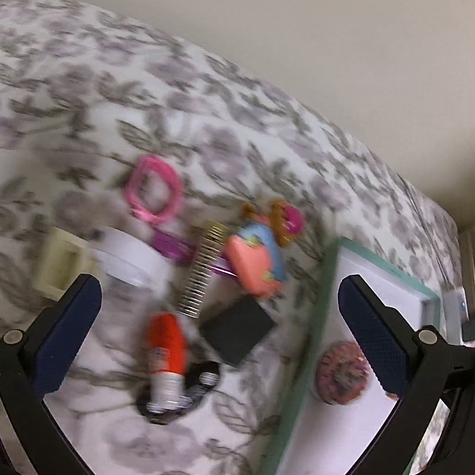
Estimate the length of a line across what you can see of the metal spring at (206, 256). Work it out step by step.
True size ≈ 8.0 cm
Edge pixels: (186, 316), (218, 223)
Size in pixels = sqrt((218 - 186)^2 + (316 - 223)^2) = 98 px
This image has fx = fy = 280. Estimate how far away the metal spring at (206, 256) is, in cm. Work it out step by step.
Distance = focal length * true size / size in pixels = 280 * 8.0 / 98 = 22.9 cm
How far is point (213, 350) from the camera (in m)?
0.22
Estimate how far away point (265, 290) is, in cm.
23.8
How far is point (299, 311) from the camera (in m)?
0.26
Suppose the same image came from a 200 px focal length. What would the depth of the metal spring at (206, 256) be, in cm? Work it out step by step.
Distance = focal length * true size / size in pixels = 200 * 8.0 / 98 = 16.3 cm
